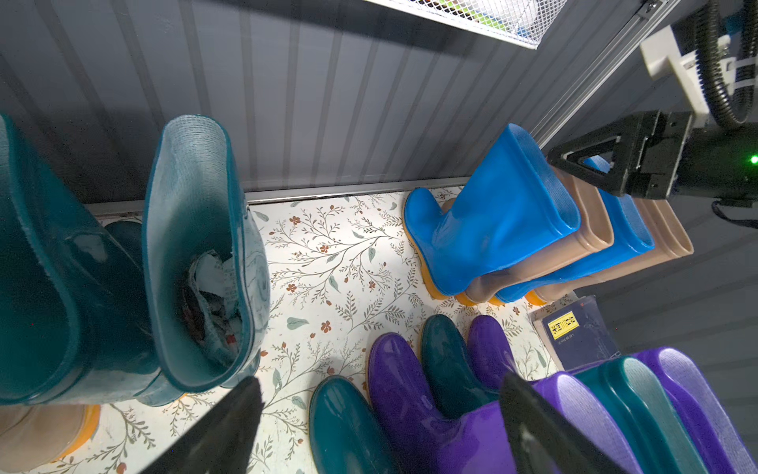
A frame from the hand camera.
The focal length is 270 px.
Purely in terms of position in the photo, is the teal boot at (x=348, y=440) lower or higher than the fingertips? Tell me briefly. The teal boot at (x=348, y=440) is lower in the photo.
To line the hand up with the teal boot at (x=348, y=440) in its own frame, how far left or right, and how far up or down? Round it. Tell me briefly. Shift 3 centimetres left and 25 centimetres down.
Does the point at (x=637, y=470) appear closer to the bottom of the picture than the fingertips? Yes.
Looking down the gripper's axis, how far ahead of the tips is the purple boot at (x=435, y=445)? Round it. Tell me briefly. Approximately 10 centimetres.
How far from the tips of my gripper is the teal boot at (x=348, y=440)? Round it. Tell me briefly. About 27 centimetres straight-line.
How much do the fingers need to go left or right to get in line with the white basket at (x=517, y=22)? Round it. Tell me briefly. Probably 16 centimetres right.
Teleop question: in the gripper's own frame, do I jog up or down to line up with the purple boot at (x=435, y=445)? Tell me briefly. Go down.
